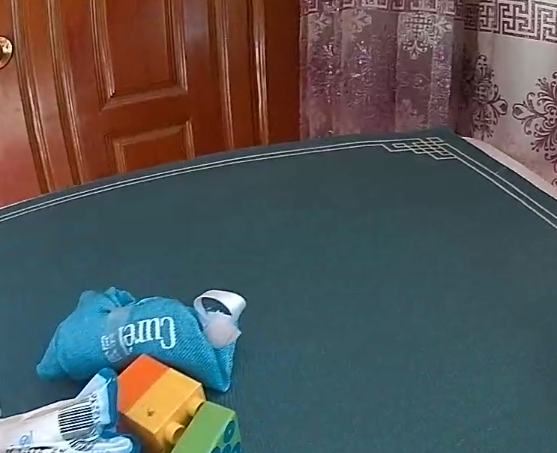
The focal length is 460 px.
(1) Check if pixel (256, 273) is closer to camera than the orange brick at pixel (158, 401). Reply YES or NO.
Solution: NO
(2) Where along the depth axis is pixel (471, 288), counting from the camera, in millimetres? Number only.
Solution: 285
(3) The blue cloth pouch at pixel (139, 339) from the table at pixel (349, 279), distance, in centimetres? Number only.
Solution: 14.9
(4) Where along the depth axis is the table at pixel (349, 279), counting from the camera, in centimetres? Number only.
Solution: 30.2
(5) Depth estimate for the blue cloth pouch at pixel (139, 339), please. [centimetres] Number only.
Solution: 20.8
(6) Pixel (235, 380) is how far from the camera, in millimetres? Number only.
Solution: 229
